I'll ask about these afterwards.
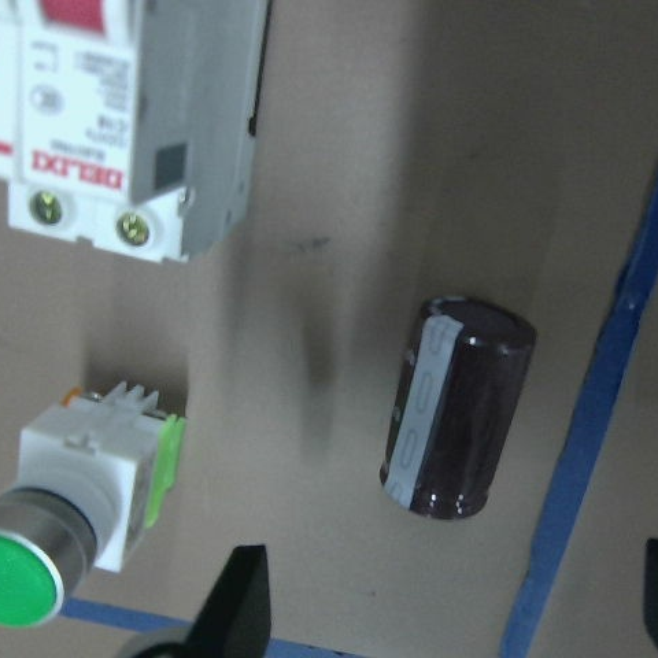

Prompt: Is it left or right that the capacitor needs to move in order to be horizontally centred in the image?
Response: left

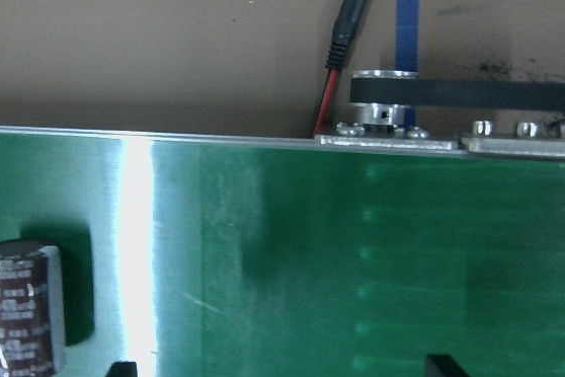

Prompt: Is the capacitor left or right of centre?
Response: left

